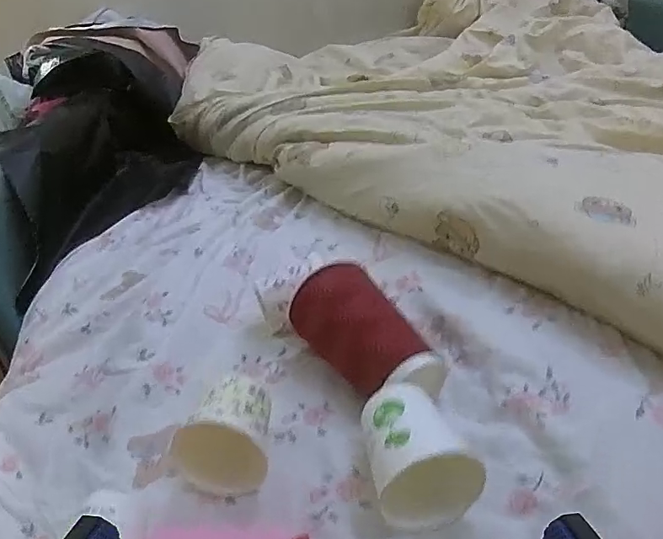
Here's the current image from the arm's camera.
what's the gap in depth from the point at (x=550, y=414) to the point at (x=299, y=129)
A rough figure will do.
406 millimeters

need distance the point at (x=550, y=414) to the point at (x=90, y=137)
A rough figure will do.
908 millimeters

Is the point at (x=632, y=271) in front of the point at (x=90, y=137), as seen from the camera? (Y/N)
Y

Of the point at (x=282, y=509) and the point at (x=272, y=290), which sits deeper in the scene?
the point at (x=272, y=290)

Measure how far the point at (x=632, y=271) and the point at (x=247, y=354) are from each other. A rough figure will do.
344 millimeters

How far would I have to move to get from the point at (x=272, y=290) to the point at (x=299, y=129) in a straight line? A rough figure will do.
354 millimeters

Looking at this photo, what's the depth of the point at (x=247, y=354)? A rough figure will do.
474 millimeters

